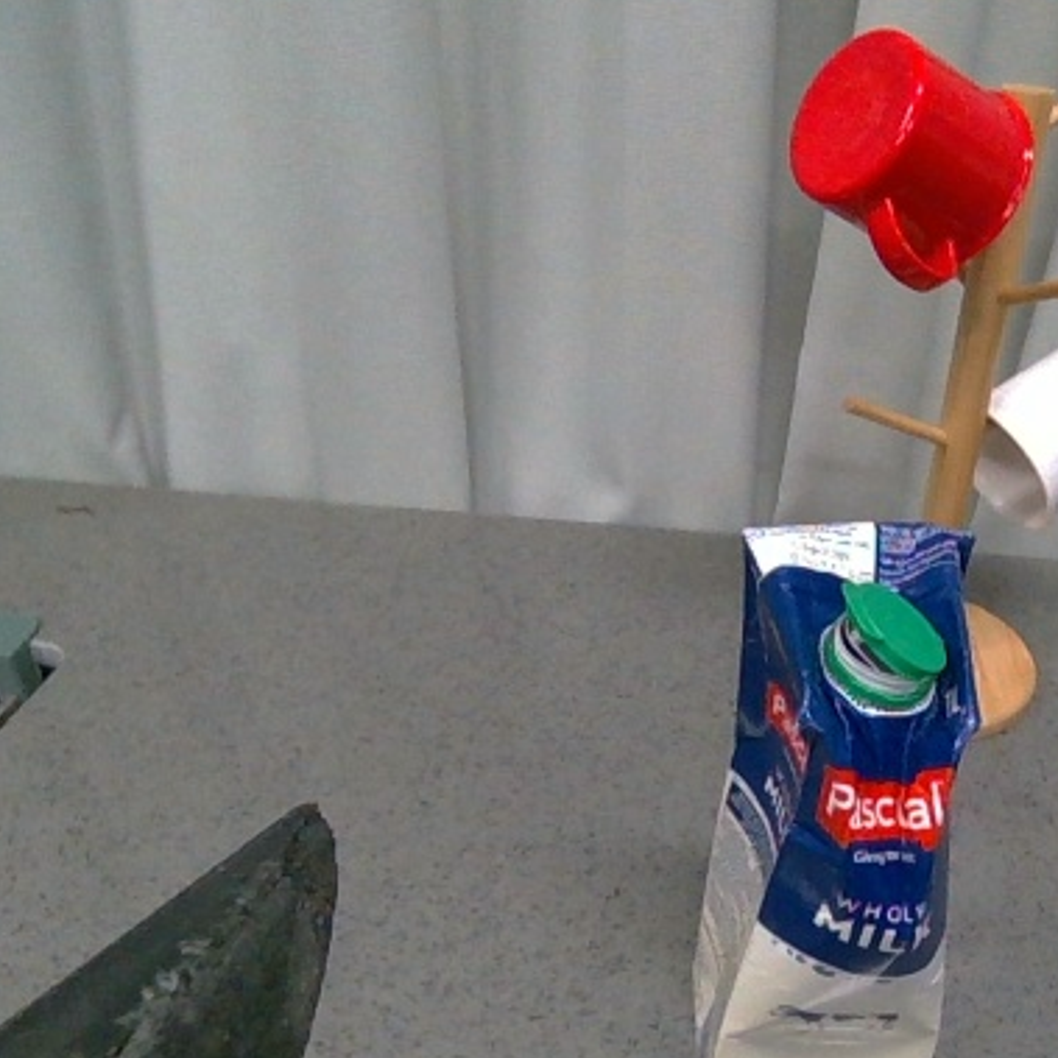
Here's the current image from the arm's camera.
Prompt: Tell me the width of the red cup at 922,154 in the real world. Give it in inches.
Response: About 2.6 in.

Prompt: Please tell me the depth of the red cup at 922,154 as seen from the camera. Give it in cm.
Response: I'd estimate 40.6 cm.

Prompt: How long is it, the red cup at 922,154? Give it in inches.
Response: I make the red cup at 922,154 about 3.7 in.

